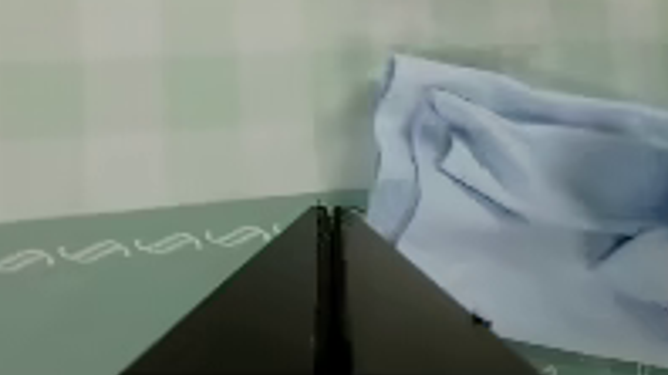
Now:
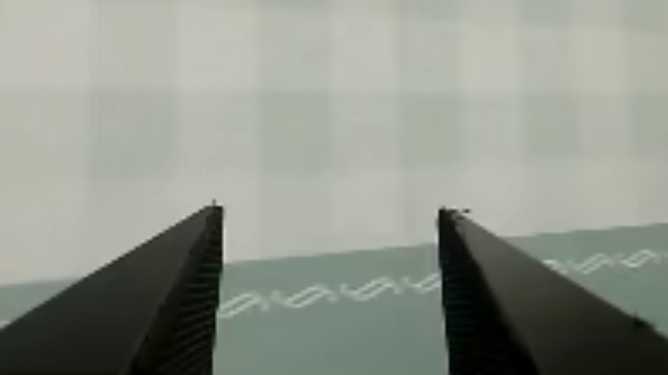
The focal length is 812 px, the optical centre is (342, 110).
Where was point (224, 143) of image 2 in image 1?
[269, 106]
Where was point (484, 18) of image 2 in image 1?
out of view
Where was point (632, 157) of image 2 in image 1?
[652, 100]
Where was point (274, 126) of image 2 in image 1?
[313, 89]
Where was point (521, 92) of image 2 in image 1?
[540, 47]
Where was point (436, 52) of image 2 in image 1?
[458, 15]
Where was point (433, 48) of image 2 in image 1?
[455, 12]
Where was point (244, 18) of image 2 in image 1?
out of view
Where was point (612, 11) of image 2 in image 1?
out of view
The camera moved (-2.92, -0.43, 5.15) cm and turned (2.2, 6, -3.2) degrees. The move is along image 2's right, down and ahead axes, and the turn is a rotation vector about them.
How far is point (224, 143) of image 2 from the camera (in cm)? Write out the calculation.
Same point in image 1: (269, 106)
Lens distortion: small
With the camera's turn undone = (269, 106) rotated by (-2.2, -6, 3.2) degrees = (182, 131)
Disparity in x = 182 - 224 = -42 px
Pixels from centre = 182 - 342 = -160 px
Depth = (focal length * move right - pixels from centre * move ahead) / disparity = (812 * (-2.92) - (-160) * 5.15) / (-42) = (-2371.04 - (-824)) / (-42) = -1547.04 / (-42) = 36.8 cm
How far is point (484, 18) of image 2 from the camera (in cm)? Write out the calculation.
Same point in image 1: out of view, so can't triangulate
Depth: about 43.9 cm
